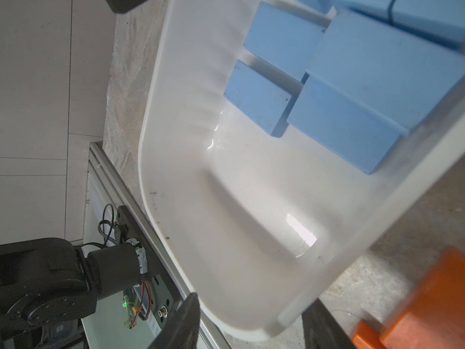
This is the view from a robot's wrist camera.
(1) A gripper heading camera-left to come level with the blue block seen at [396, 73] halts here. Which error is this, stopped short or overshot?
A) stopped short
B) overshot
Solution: B) overshot
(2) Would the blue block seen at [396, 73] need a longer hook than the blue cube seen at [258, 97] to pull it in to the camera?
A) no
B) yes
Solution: A) no
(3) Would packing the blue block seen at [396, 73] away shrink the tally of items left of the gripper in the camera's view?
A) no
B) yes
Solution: A) no
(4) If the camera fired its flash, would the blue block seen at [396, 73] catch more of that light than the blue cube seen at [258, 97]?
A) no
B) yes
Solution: B) yes
